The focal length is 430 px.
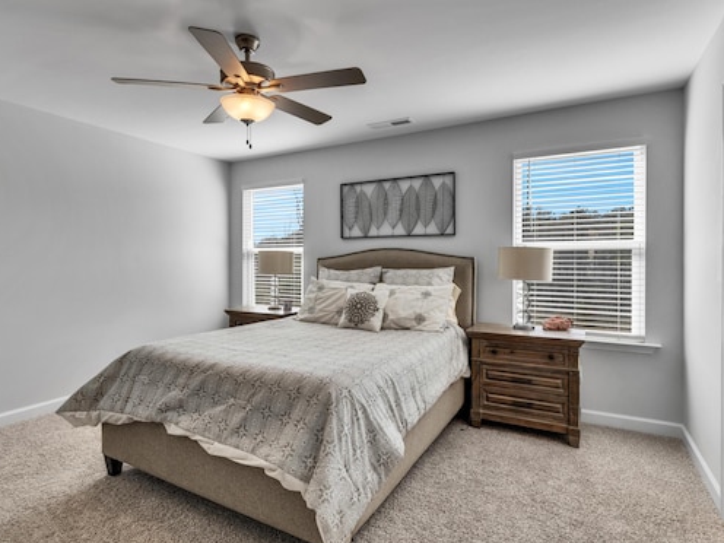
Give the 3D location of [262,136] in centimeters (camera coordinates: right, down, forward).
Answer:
(-101, -135, 425)

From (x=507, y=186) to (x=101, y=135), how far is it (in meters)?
3.74

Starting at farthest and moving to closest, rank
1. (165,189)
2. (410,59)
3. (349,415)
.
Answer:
(165,189)
(410,59)
(349,415)

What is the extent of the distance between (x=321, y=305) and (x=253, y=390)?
1.66 meters

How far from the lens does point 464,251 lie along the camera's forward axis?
4.04m

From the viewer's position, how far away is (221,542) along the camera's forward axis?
198 centimetres

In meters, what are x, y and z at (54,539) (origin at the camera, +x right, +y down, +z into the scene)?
(-1.43, 1.24, 1.96)

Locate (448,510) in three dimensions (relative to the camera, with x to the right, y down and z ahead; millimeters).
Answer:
(441, 1230, 2281)

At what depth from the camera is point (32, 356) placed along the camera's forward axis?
3.47m

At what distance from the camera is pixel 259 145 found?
4583mm

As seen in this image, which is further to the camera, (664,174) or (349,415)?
(664,174)

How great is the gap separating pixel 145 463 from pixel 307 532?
1.11m

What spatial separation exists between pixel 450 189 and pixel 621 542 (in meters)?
2.86

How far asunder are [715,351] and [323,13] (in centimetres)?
275

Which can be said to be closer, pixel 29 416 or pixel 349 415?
pixel 349 415

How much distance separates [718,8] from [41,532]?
4191mm

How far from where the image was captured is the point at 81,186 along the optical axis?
3.78 metres

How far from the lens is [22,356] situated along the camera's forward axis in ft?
11.2

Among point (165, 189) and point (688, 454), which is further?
point (165, 189)

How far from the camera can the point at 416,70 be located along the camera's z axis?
2.86 metres

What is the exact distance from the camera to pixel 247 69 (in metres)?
2.16

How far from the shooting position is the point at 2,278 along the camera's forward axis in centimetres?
325

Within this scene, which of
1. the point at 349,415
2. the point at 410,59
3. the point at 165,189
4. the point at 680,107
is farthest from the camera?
the point at 165,189
